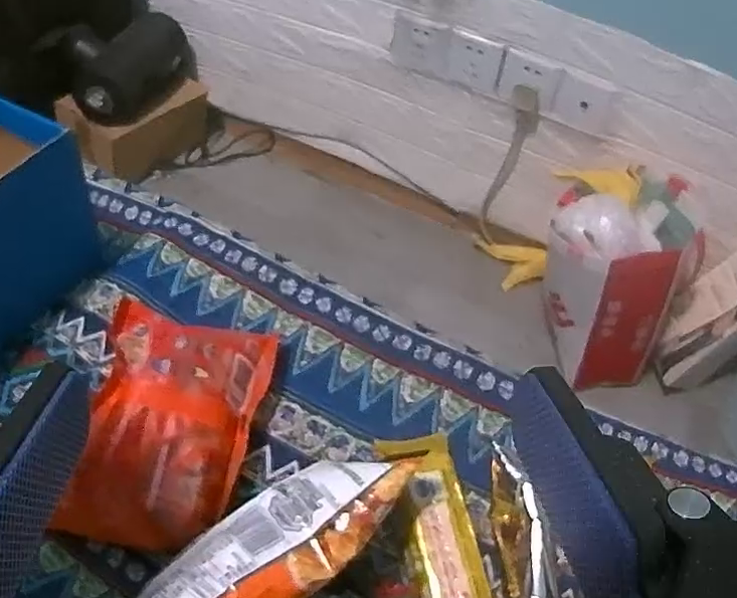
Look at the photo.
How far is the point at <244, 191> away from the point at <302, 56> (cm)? 25.1
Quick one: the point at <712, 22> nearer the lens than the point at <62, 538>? no
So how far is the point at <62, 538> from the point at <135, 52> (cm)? 86.9
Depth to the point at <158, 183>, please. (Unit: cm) 102.5
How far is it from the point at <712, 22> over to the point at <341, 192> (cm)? 66.7
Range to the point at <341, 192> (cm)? 106.7
